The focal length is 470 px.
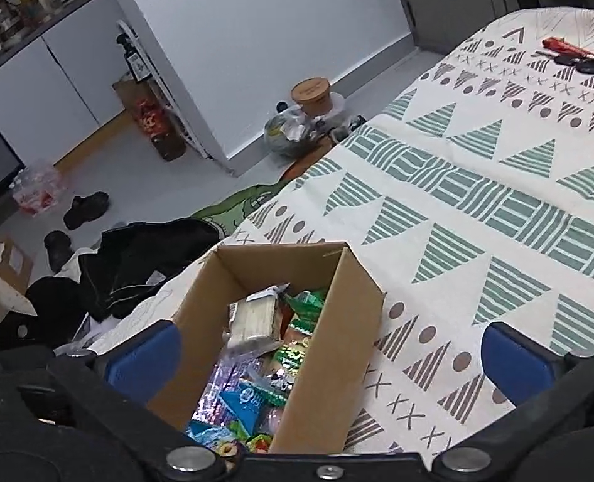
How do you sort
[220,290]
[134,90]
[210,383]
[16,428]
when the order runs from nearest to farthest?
[16,428], [210,383], [220,290], [134,90]

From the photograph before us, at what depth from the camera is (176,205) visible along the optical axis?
1679 millimetres

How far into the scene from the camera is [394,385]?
1.256ft

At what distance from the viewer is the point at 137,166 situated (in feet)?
6.683

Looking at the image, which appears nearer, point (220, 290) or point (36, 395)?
point (36, 395)

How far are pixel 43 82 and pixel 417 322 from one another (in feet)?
8.109

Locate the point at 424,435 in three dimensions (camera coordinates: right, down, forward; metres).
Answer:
(0.097, 0.153, 0.334)

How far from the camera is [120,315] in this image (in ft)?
3.493

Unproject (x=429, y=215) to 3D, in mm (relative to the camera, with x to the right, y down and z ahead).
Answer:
(145, -27, 499)

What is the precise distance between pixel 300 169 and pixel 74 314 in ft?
2.789

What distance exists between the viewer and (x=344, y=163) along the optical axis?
63.1 cm

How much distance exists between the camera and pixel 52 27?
80.90 inches

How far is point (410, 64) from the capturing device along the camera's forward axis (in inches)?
67.64

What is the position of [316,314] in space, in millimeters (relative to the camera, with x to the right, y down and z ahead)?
(17, 63, 400)

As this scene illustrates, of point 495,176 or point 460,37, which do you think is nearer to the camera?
point 495,176

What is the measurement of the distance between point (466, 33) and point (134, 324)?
151.1 cm

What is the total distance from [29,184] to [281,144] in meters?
1.461

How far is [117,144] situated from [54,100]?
0.454 metres

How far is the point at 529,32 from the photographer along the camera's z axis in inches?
25.67

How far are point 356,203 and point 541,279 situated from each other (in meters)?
0.251

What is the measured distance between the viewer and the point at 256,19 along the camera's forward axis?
4.660ft

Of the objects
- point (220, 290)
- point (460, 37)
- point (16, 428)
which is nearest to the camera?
point (16, 428)
